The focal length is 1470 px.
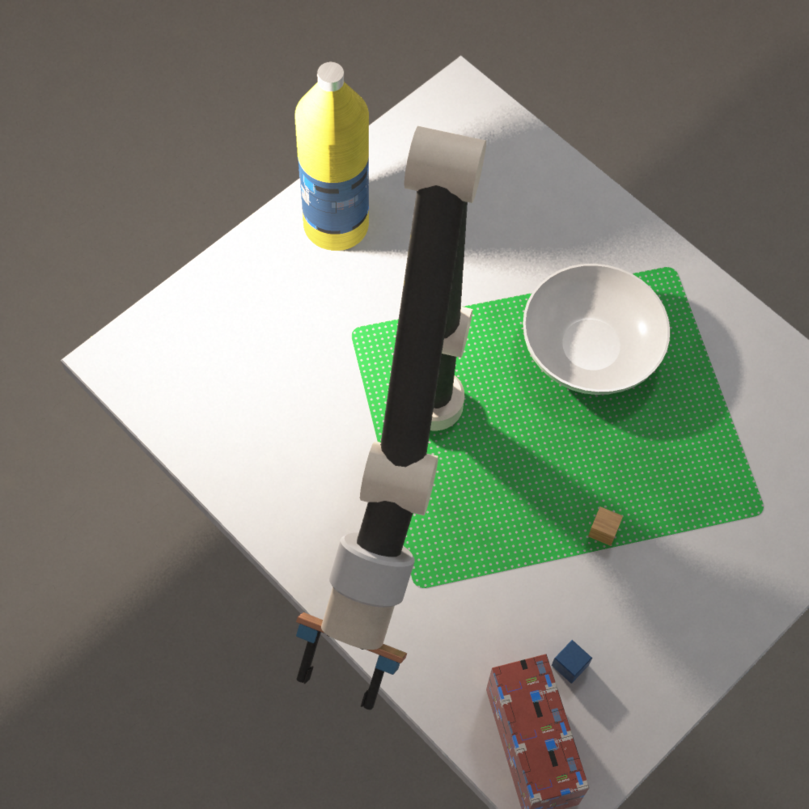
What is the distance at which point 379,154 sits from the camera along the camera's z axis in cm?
201.3

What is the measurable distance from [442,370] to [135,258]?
4.537 feet

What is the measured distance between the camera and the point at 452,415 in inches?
70.93

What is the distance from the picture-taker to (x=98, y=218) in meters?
2.981

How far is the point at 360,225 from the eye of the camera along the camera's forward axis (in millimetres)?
1915

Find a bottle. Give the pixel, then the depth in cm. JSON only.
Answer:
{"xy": [333, 161], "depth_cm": 176.3}

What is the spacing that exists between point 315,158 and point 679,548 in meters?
0.643

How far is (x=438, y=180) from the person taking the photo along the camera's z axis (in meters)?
1.270

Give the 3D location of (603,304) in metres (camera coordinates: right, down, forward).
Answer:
(0.258, -0.130, 1.902)

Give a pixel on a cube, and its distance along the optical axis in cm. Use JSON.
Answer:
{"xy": [571, 661], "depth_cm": 166.7}

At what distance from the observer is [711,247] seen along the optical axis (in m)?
2.983

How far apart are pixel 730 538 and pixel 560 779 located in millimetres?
397

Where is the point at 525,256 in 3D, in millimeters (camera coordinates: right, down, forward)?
(160, -196, 1944)

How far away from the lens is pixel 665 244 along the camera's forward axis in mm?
1958

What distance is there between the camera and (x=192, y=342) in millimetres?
1876

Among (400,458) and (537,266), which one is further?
(537,266)

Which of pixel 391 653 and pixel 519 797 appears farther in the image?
pixel 519 797

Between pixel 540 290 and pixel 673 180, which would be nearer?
pixel 540 290

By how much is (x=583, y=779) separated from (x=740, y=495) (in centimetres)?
43.8
